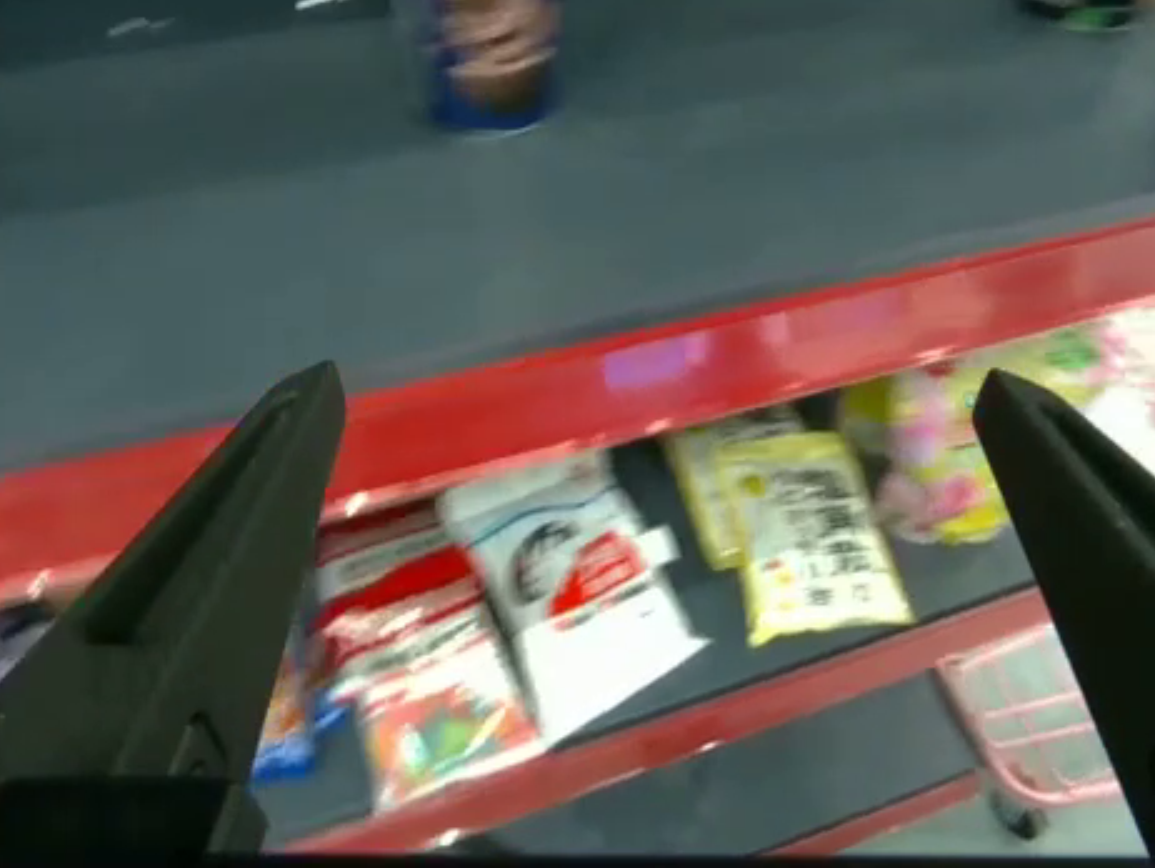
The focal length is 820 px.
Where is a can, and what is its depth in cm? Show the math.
Location: (491, 18)
Endpoints: (428, 48), (553, 48)
Size in the image = 553 − 428 = 125 px
Real size ≈ 5.6 cm
Distance = focal length × real size / size in the image = 820 × 5.6 / 125 = 36.7 cm
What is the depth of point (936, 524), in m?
0.698
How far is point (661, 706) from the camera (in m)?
0.626
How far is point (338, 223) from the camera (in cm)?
33.6
